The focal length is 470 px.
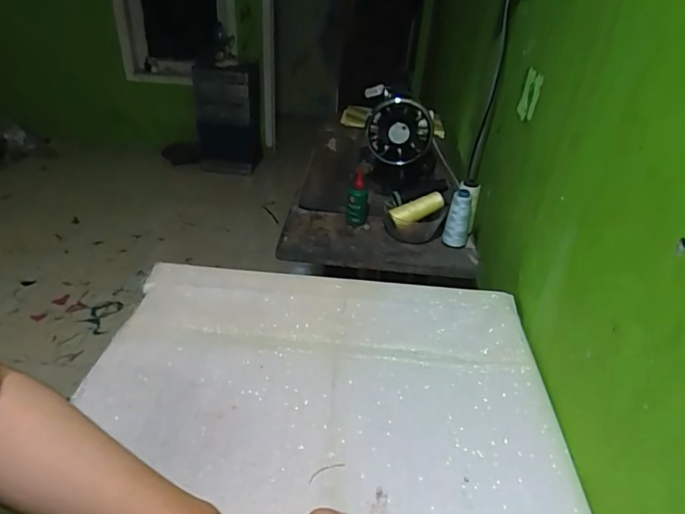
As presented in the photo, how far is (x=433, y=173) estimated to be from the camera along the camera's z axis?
1.034 metres

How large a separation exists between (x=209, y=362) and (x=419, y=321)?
1.015 feet

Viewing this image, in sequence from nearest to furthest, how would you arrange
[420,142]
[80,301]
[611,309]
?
[611,309], [420,142], [80,301]

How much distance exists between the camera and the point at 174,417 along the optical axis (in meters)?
0.578

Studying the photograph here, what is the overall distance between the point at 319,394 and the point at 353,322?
14.3 cm

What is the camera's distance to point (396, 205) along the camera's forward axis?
0.951 metres

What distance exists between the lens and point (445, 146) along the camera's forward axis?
1377 millimetres

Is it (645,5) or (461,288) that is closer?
(645,5)

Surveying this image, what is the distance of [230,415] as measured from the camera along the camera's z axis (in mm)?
582

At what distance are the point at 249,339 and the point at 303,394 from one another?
5.13 inches

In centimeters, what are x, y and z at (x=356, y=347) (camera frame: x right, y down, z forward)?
(2.0, 13.1, 68.8)

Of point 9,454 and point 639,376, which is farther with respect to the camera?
point 639,376

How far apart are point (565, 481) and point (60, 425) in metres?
0.496

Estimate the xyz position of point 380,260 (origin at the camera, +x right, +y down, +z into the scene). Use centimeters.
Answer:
(7.1, 0.7, 89.0)

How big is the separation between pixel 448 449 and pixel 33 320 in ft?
5.503

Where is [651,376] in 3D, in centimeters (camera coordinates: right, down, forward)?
(27.2, 10.5, 41.7)

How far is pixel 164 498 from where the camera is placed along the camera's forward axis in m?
0.325

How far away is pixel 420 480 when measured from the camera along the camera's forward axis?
51.9 cm

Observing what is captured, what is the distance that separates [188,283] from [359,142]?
27.21 inches

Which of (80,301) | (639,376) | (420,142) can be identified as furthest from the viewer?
(80,301)

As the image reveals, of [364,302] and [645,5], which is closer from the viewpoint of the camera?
[645,5]

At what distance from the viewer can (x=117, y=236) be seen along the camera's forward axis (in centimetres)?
213.0

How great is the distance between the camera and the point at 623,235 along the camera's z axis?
1.750ft
